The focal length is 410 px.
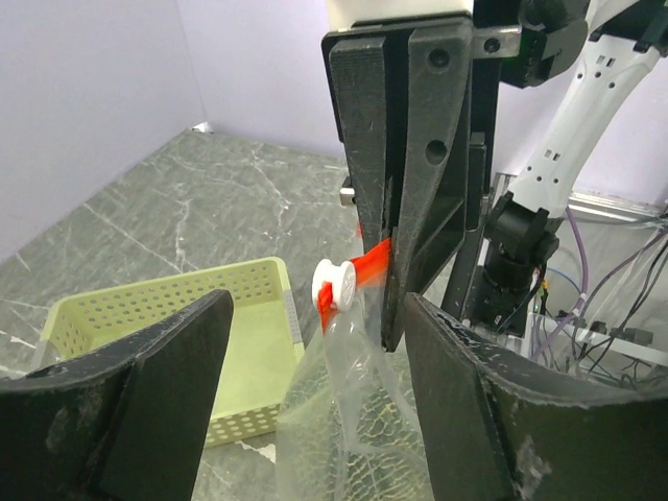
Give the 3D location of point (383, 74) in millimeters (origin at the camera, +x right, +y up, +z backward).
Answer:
(19, 68, -154)

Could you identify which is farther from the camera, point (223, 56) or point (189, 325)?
point (223, 56)

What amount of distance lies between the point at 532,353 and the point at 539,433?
0.577 meters

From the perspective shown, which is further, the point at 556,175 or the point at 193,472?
the point at 556,175

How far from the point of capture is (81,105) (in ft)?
2.434

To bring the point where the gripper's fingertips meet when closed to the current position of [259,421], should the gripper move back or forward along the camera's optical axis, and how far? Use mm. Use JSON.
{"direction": "forward", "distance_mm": 281}

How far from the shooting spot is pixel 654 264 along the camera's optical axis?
759mm

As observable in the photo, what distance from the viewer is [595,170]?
0.744m

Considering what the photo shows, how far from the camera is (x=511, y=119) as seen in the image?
0.742 metres

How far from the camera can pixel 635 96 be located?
0.645m

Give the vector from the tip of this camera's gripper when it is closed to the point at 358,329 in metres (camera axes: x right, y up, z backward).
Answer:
(0.008, -0.008, 0.007)

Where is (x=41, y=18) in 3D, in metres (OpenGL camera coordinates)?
(-0.460, 0.371, -0.638)

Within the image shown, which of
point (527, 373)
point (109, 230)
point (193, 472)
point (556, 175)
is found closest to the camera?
point (527, 373)

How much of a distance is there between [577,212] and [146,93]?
35.62 inches

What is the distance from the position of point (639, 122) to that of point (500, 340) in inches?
17.84

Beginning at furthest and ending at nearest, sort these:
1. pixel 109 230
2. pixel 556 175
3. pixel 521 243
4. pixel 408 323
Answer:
1. pixel 109 230
2. pixel 521 243
3. pixel 556 175
4. pixel 408 323

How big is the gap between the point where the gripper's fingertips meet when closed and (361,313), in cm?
1.1

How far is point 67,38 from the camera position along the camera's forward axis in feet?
2.237

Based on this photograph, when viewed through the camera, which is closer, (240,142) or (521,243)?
(521,243)

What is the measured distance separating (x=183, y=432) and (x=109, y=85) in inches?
34.24

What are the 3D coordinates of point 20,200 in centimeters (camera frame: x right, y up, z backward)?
(-53.3, 8.9, -68.9)

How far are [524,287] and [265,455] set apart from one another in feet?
1.323

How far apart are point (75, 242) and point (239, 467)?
1.675 ft

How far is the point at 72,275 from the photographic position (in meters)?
0.655

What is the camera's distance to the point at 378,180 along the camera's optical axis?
0.543ft

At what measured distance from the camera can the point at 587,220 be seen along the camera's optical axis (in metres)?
0.770

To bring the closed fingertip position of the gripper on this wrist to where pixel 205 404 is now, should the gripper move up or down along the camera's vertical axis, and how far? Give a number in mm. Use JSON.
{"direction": "down", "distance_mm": 22}
